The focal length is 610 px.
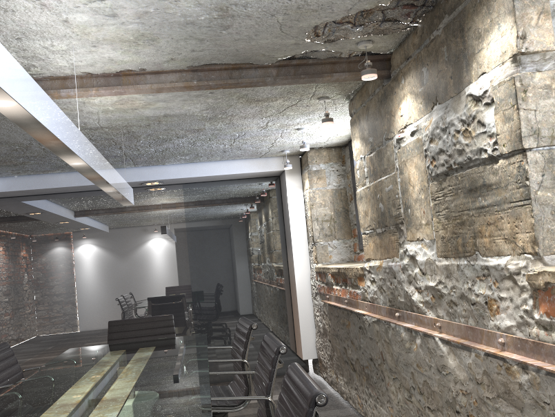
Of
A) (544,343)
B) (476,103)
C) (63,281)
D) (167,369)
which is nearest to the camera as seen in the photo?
(544,343)

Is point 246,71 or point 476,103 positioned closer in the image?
point 476,103

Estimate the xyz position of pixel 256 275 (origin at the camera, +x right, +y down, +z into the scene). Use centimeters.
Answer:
(-21, 67, 617)

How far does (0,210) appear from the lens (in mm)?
5946

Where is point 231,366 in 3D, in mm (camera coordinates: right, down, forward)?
(-454, 1577, 6055)

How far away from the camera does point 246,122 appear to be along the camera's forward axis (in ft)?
14.2

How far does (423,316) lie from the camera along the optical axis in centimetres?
284

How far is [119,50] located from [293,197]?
3.36m

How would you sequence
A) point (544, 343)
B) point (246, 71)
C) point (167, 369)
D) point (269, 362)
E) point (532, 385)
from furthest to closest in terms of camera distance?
point (246, 71)
point (167, 369)
point (269, 362)
point (532, 385)
point (544, 343)

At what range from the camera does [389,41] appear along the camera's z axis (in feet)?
9.60

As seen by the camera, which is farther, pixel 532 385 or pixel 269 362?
pixel 269 362

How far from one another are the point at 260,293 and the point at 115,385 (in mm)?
3648

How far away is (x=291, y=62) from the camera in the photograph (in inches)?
122

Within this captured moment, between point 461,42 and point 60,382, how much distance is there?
2224mm

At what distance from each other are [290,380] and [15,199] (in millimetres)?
4919

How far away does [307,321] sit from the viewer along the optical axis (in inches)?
229

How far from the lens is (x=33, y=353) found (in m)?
5.86

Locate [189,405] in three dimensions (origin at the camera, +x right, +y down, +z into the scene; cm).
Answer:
(-30, 67, 206)

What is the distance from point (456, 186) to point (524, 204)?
19.6 inches

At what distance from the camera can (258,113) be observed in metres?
4.11

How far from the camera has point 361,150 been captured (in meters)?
3.78

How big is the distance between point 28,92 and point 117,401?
3.86 ft

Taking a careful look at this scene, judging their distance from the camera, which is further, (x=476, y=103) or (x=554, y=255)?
(x=476, y=103)
